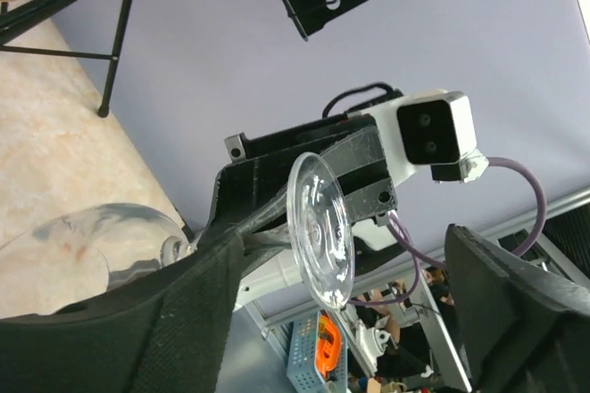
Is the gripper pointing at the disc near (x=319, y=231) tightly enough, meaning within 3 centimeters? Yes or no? yes
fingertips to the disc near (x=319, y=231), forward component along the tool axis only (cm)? 1.0 centimeters
